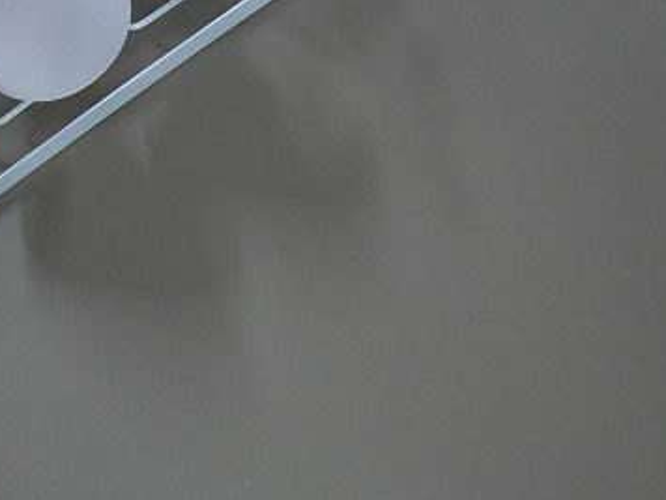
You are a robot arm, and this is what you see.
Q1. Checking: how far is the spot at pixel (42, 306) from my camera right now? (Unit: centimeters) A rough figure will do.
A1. About 46 cm

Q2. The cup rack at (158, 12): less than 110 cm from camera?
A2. Yes

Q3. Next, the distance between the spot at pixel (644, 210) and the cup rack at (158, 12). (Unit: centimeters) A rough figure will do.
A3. About 27 cm

